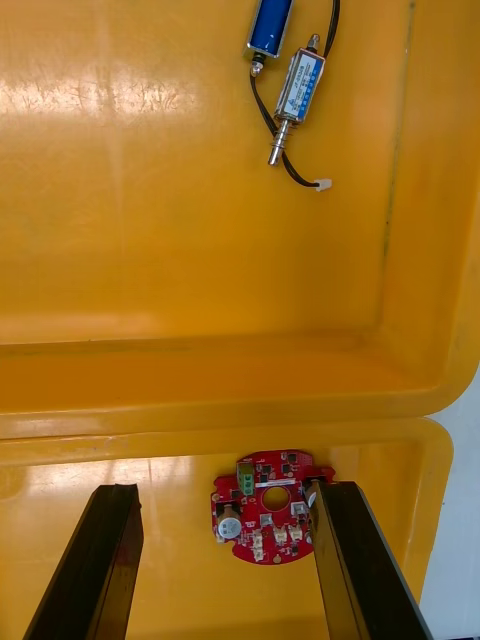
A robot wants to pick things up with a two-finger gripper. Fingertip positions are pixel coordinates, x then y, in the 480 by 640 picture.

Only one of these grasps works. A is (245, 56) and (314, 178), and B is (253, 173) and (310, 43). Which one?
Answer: B

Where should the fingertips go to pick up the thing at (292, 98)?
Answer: [[252, 101], [323, 121]]

